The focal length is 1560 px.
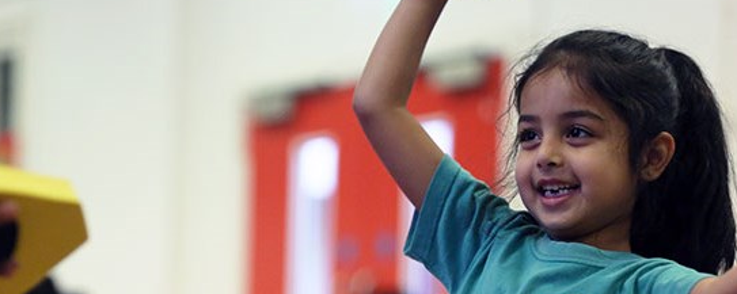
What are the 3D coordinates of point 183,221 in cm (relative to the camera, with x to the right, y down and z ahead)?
(-86, 35, 725)

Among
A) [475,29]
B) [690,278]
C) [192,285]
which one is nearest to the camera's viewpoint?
[690,278]

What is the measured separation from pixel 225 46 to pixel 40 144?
1.45 meters

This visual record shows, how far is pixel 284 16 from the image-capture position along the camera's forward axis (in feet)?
22.2

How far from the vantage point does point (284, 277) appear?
6.81 m

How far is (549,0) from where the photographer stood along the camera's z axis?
484cm

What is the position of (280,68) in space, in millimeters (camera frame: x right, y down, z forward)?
(-385, -343, 6797)

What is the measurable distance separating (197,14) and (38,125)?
127 centimetres

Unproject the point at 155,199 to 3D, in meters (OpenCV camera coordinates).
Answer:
(-0.99, 0.25, 7.26)

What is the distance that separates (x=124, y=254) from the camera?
7.43m

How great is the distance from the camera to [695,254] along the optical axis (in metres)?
2.01

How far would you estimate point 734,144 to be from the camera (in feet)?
14.2

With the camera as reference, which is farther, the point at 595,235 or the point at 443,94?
the point at 443,94

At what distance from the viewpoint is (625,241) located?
196 centimetres

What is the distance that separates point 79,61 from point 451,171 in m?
5.85

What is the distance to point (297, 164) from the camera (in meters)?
6.85

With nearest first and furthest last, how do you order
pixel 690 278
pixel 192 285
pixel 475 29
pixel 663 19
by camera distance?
pixel 690 278
pixel 663 19
pixel 475 29
pixel 192 285

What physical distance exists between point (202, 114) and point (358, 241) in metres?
1.12

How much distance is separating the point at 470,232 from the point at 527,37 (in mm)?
3591

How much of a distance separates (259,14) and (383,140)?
4.90m

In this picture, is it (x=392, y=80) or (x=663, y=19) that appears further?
(x=663, y=19)

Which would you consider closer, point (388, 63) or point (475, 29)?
point (388, 63)

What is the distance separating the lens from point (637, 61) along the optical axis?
1.98 meters
